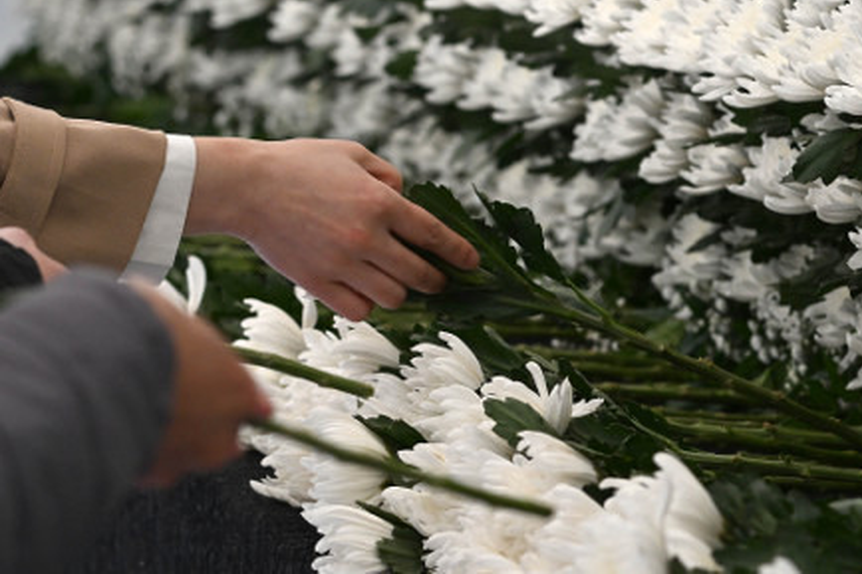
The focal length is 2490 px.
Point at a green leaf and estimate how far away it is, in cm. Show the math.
Pixel: (465, 227)
Endpoints: (416, 185), (519, 271)
Apparent span = √((519 - 416)² + (271 - 185)²) = 134 px
Real span ≈ 7.7 cm
Depth = focal length · real span / apparent span = 2490 · 7.7 / 134 = 143.1 cm
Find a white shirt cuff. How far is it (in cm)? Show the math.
Pixel: (165, 213)
Endpoints: (145, 279), (187, 136)
Apparent span = √((187 - 145)² + (279 - 136)²) = 149 px
Real span ≈ 8.7 cm
Depth = focal length · real span / apparent span = 2490 · 8.7 / 149 = 145.4 cm
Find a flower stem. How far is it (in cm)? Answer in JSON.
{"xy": [733, 380], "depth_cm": 143.3}
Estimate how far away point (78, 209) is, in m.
1.456
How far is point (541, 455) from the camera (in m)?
1.258
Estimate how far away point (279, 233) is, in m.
1.426
